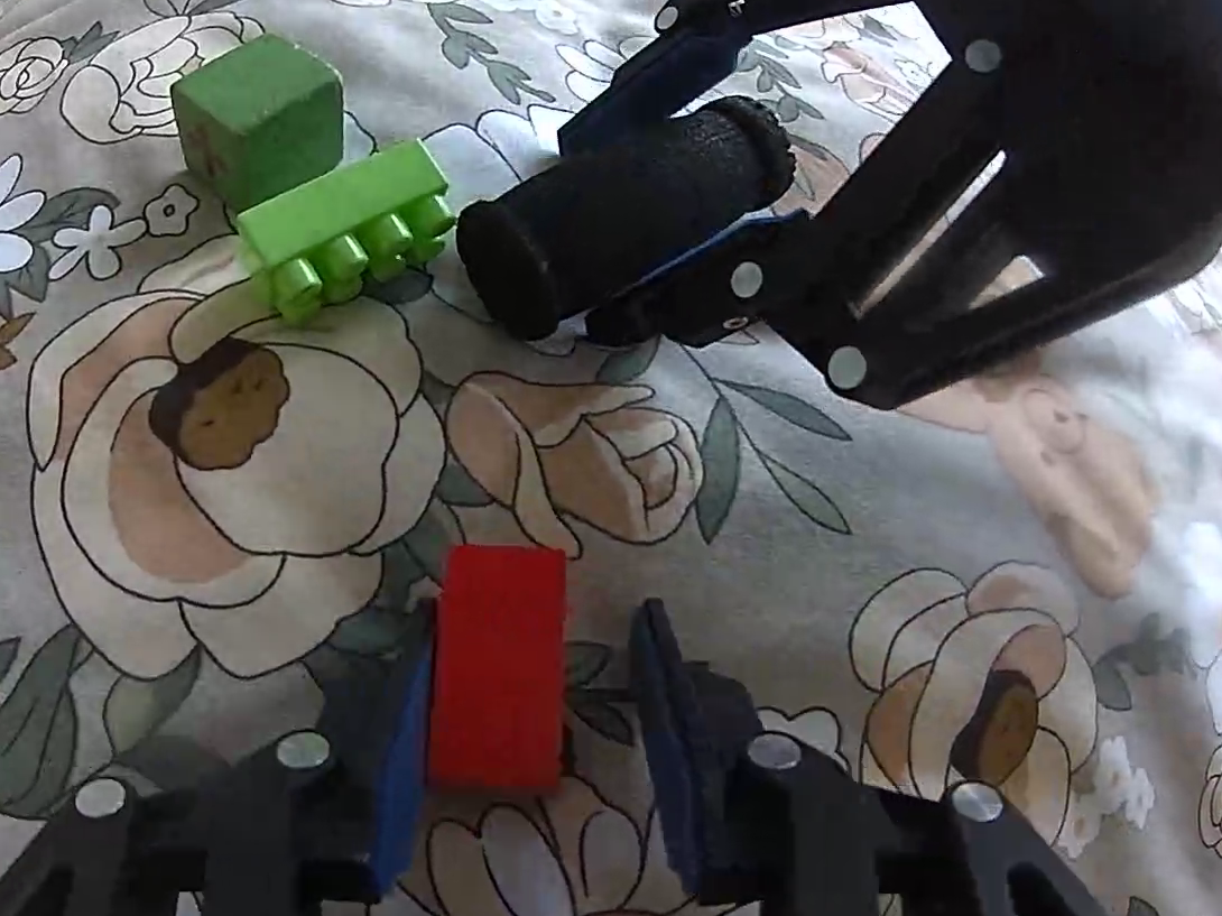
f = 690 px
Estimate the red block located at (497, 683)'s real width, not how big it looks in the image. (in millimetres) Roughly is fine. Probably around 19 mm.
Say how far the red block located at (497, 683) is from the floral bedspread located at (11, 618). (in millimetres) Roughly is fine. I'd say 90 mm.
